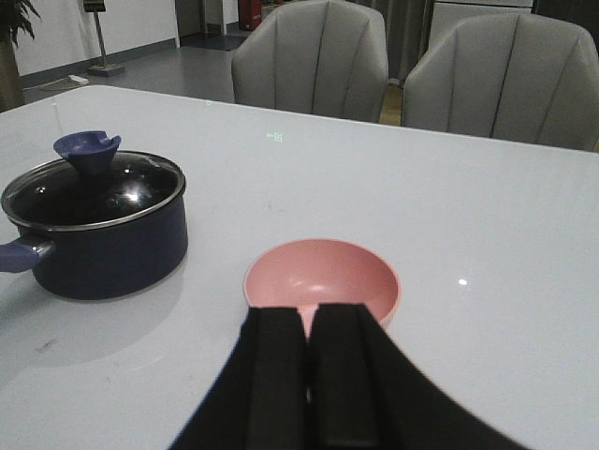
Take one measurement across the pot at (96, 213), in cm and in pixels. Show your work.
Actual span ~ 16.8 cm
Edges: (93, 131), (93, 298)
Span in the image = 298 - 131 = 167 px
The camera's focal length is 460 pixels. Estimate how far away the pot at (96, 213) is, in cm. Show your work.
Distance = focal length * actual span / span in the image = 460 * 16.8 / 167 = 46.3 cm
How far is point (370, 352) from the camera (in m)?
0.090
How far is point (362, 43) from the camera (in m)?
1.279
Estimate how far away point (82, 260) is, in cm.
42.3
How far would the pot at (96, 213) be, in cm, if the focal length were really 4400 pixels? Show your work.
Distance = focal length * actual span / span in the image = 4400 * 16.8 / 167 = 442.6 cm
